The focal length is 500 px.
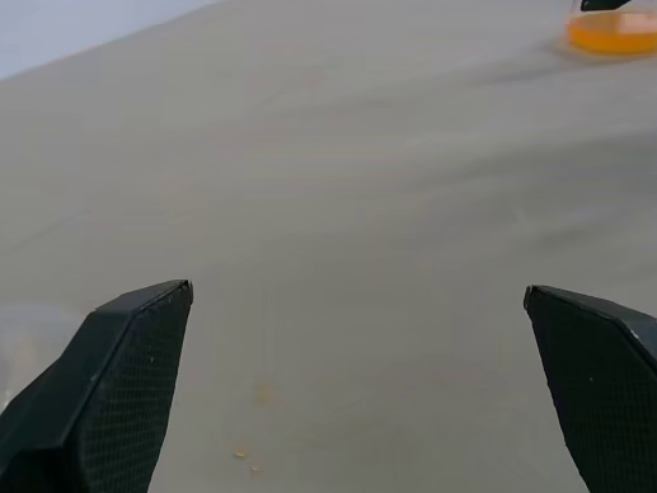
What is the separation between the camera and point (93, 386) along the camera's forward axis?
2.40 inches

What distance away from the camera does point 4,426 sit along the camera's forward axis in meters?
0.057

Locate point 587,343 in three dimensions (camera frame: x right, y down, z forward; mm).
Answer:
(42, 16, 80)

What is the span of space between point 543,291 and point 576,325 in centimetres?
1.4

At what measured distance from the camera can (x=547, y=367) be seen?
0.095m

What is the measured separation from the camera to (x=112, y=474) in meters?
0.064

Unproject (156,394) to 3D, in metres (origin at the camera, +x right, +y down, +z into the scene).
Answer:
(-0.028, 0.024, 0.080)

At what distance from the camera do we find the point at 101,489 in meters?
0.061

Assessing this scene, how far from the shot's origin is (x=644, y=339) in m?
0.070

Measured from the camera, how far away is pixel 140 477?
72mm

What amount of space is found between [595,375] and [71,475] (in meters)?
0.075

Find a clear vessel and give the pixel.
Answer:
(629, 13)

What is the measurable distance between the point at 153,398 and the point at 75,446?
2.2 centimetres

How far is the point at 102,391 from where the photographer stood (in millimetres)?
62

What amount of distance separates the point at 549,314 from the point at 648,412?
0.102ft
